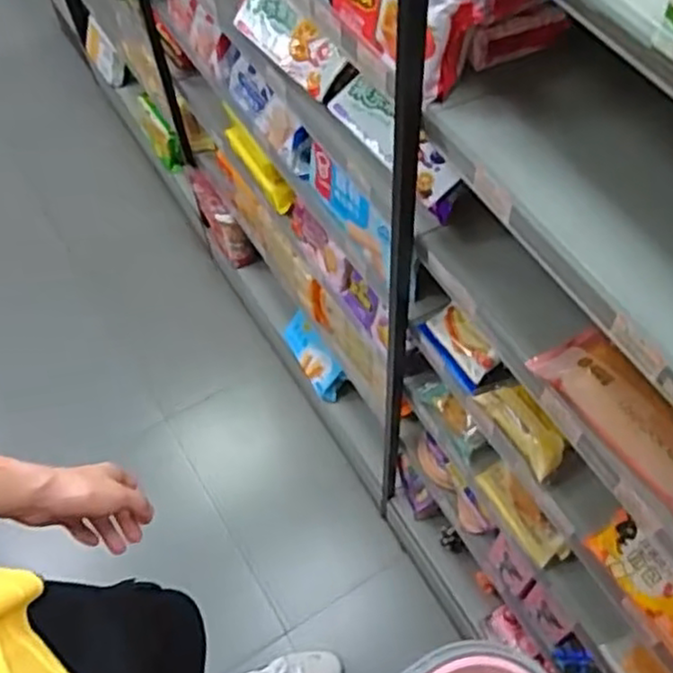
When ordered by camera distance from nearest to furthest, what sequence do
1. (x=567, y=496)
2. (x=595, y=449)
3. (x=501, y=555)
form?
(x=595, y=449)
(x=567, y=496)
(x=501, y=555)

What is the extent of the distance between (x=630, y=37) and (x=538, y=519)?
2.160 feet

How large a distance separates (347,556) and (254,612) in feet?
1.129

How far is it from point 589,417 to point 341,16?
1.647 ft

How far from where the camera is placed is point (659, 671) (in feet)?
2.811

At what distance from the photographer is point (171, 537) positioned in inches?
98.50

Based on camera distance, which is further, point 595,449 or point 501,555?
point 501,555

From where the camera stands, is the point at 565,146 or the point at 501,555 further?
the point at 501,555

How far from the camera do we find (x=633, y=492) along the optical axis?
65.3 centimetres

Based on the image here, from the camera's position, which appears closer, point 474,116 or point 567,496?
point 474,116

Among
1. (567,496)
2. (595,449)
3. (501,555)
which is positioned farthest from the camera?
(501,555)

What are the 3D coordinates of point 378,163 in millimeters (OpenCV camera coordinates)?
(59, -213, 896)

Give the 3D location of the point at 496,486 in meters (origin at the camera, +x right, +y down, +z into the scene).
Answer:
(0.241, 0.225, 1.014)

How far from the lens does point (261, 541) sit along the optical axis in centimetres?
243.9

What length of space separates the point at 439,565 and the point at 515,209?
3.381 feet

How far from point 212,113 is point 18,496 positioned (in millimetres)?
1102

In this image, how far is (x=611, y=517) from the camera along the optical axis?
787 millimetres

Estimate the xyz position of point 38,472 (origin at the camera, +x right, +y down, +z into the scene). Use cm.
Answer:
(-25.8, 12.2, 65.0)

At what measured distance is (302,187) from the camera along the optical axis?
1210mm

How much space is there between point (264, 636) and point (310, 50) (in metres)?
1.810

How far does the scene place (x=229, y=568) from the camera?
2.392 meters

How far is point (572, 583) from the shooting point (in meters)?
0.937

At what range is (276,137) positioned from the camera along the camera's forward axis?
1212 mm
